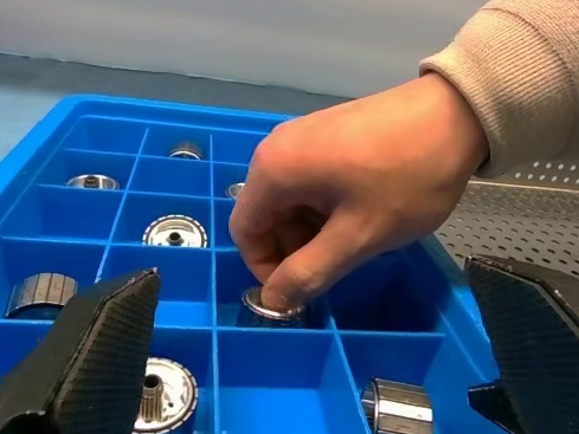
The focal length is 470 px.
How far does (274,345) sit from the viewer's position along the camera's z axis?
0.20 m

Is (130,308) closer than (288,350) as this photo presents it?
Yes

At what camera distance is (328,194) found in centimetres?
18.7

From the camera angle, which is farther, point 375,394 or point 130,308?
point 375,394

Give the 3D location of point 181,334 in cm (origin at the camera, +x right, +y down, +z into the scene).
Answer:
(-4.3, 4.7, 18.5)

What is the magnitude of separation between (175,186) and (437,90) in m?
0.20

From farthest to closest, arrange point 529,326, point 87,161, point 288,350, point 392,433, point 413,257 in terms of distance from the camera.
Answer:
point 87,161
point 413,257
point 288,350
point 392,433
point 529,326

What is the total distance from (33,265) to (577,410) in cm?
22.6

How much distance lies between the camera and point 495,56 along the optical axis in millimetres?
172

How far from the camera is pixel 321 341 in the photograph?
7.81 inches

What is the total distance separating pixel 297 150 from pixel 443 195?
0.195 feet

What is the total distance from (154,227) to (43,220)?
0.241ft

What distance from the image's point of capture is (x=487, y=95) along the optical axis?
17.2 centimetres

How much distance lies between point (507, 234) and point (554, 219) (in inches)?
3.12

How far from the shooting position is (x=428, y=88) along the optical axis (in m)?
0.18

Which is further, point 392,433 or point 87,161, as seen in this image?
point 87,161

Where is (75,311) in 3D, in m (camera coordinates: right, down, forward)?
(-0.036, 0.016, 0.077)

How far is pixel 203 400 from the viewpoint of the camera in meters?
0.19

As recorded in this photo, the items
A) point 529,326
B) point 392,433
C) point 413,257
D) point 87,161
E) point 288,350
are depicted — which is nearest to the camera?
point 529,326

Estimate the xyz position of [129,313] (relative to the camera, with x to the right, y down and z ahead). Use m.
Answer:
(-0.030, 0.018, 0.086)

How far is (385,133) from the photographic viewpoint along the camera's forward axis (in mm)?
176

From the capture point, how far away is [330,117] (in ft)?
0.62

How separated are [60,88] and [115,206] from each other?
1.117 ft
